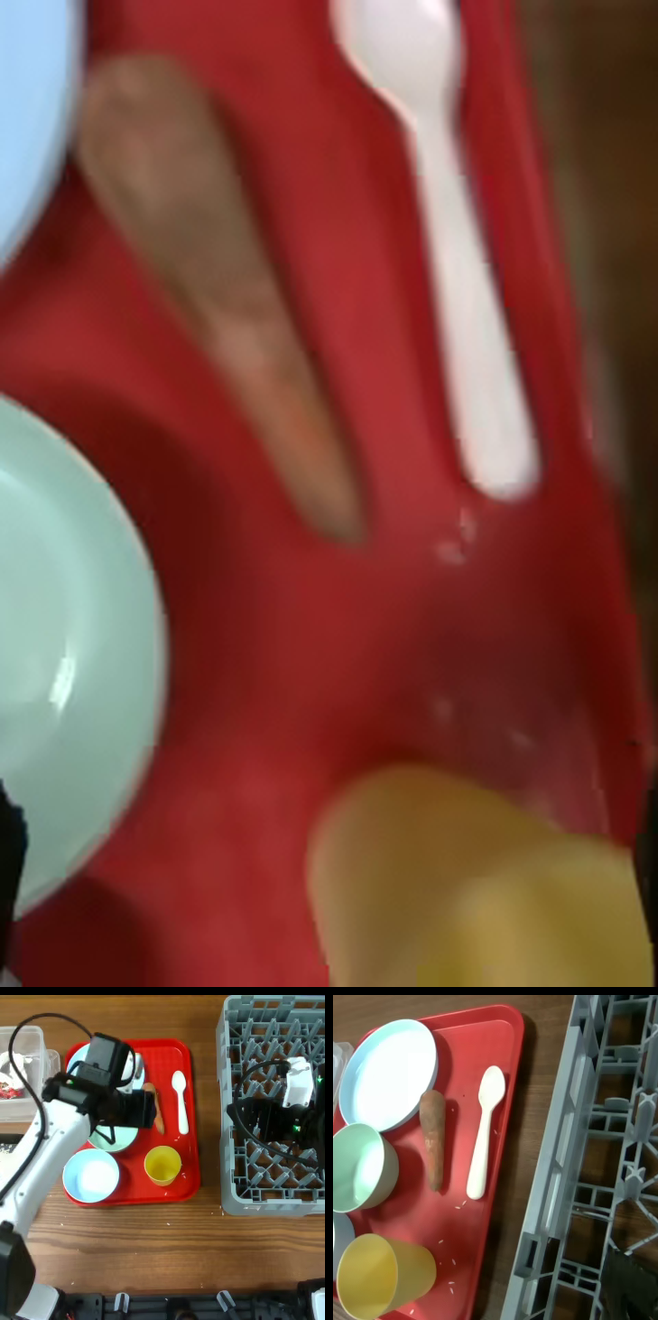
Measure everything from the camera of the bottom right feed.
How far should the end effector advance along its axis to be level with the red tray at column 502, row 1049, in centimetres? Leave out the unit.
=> 32.1
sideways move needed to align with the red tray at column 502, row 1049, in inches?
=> right 1.9
